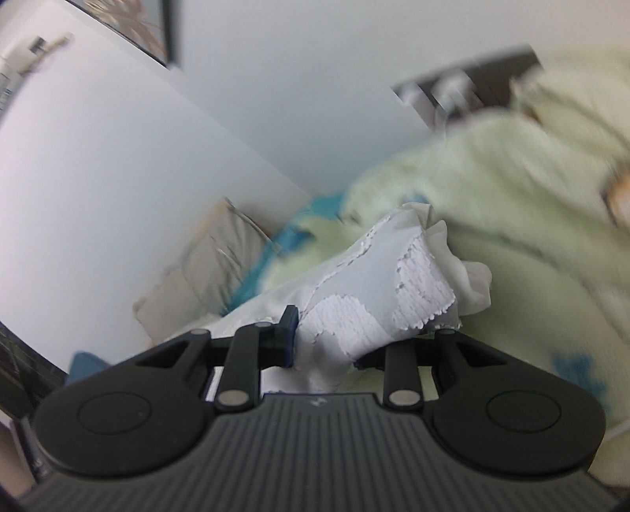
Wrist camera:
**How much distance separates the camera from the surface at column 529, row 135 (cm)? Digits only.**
15.8

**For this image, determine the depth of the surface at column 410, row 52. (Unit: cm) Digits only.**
33.7

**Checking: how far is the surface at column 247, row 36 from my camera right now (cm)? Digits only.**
50.2

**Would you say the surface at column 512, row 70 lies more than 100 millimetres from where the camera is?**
yes

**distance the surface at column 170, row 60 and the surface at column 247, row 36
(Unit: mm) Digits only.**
486

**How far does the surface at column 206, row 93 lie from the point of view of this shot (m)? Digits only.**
0.932

